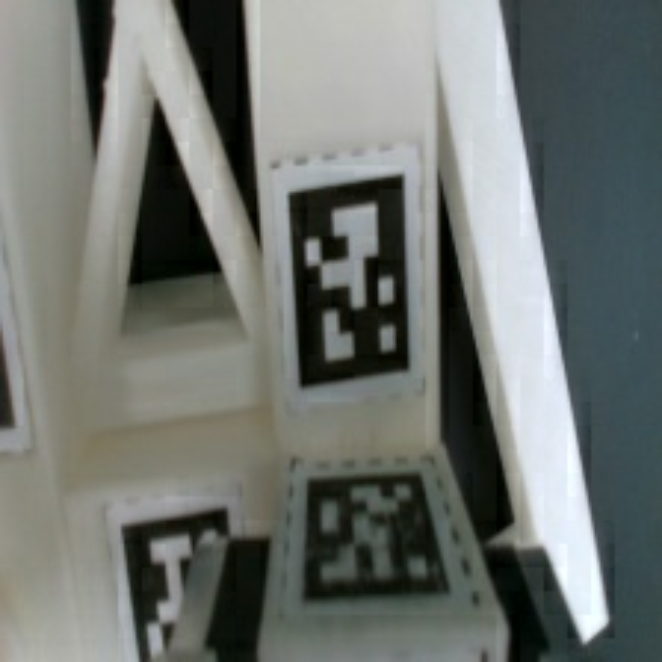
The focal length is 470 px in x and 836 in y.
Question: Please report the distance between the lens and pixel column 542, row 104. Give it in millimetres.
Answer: 166

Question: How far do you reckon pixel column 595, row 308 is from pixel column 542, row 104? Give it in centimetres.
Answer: 4.9

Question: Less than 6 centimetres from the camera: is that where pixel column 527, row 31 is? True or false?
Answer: false

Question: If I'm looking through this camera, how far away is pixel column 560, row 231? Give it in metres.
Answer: 0.173

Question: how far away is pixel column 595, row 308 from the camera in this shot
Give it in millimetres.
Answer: 178

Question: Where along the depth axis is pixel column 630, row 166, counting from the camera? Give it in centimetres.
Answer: 17.1

